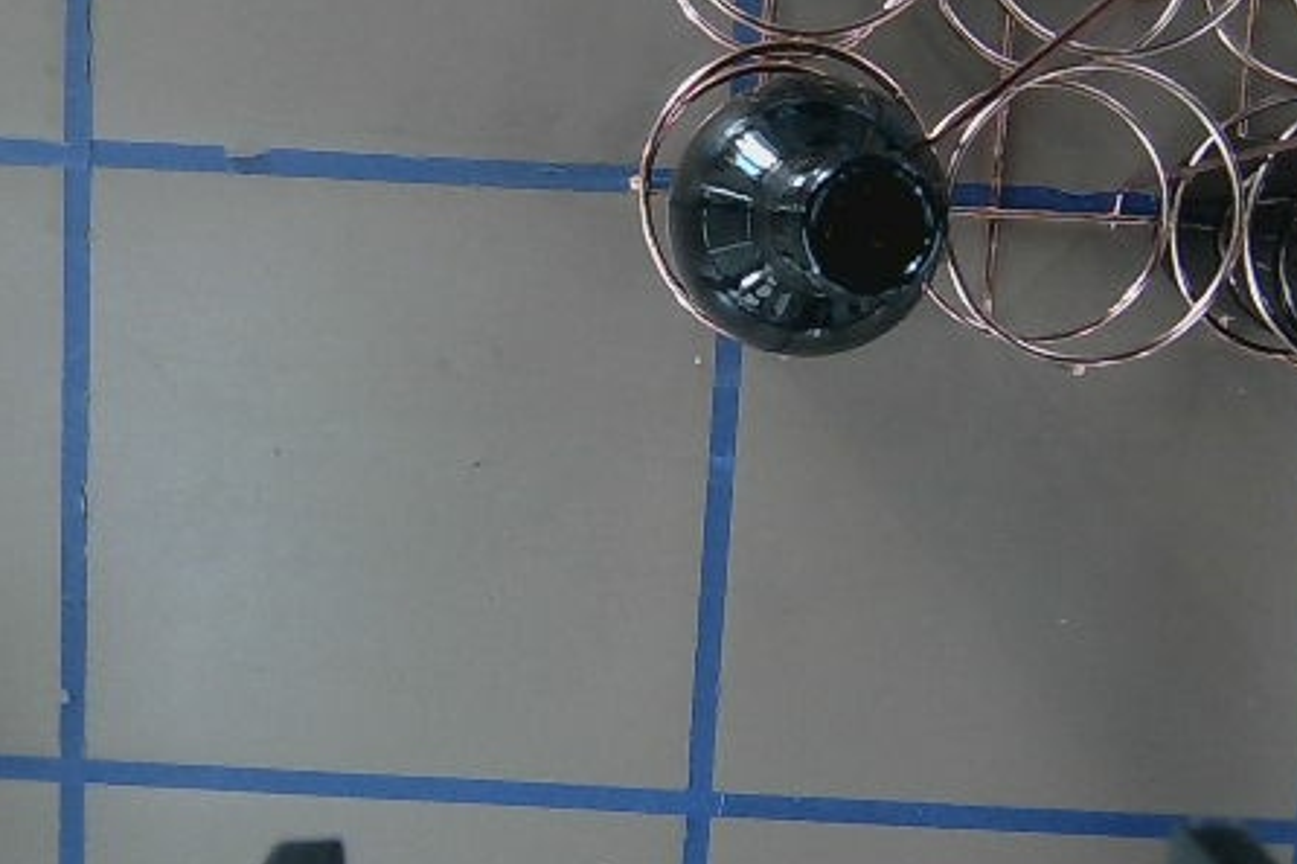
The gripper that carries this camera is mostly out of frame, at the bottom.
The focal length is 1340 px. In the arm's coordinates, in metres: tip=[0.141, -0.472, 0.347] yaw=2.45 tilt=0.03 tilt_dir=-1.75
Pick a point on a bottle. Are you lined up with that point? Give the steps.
Bottle: at (806, 202)
Where the gripper would land: (699, 456)
Error right in the picture ≈ 0.016 m
Error up in the picture ≈ 0.082 m
Picture right, in the arm's axes = (cos(yaw), sin(yaw)) = (cos(2.45), sin(2.45)) = (-0.770, 0.638)
Picture up, in the arm's axes = (-sin(yaw), cos(yaw)) = (-0.638, -0.770)
Move = error right × picture right + error up × picture up = 0.016 × (-0.770, 0.638) + 0.082 × (-0.638, -0.770) = (-0.065, -0.053) m
Target = tip + move = (0.141, -0.472) + (-0.065, -0.053) = (0.076, -0.525) m
Distance to move = √((-0.065)² + (-0.053)²) = 0.084 m
Lined up (within 0.02 m)? 0.084 ≥ 0.02, so no
